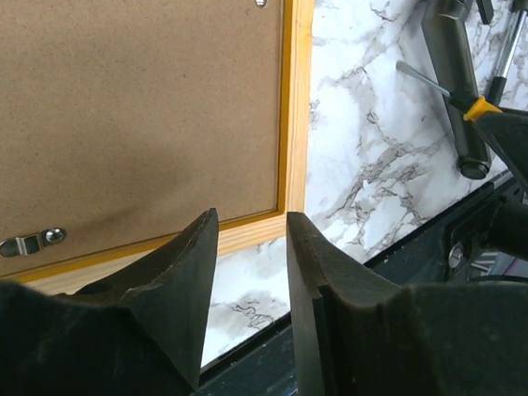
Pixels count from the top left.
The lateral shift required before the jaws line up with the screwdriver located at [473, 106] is 14.7 centimetres to the right.
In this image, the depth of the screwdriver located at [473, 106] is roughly 25.3 centimetres.
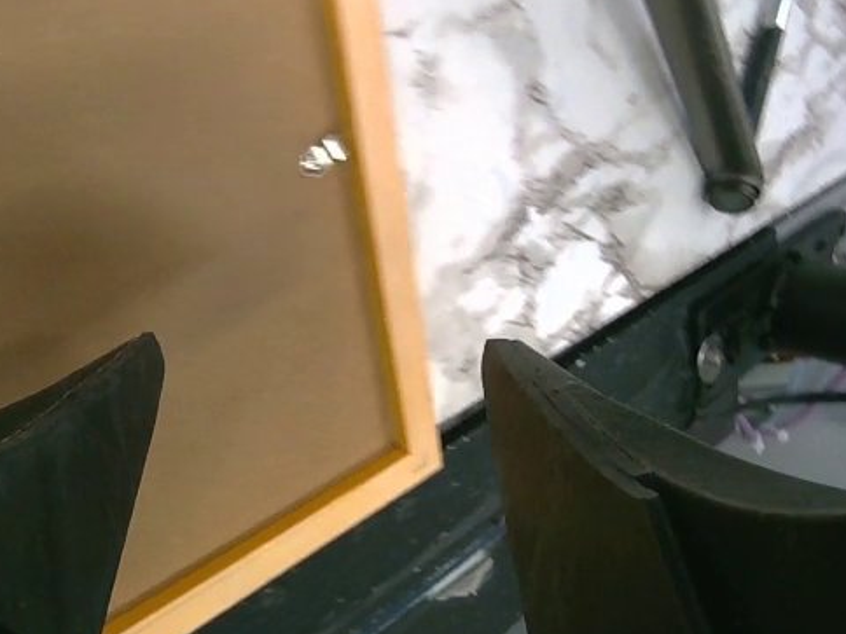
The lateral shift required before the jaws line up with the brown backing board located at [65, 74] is 6.5 centimetres to the left.
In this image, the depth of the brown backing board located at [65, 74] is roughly 16.7 centimetres.
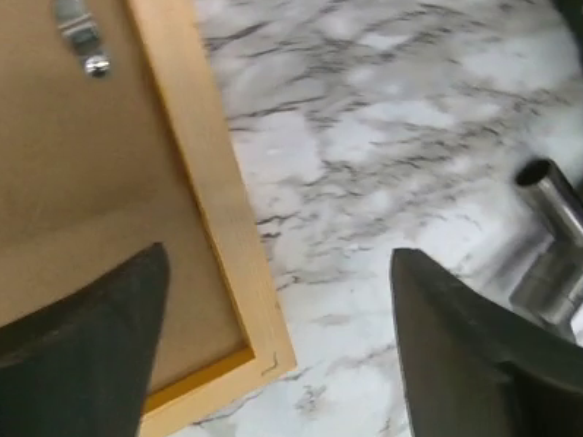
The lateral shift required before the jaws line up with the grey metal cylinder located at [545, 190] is 10.8 centimetres to the right.
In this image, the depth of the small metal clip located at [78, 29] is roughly 14.6 centimetres.
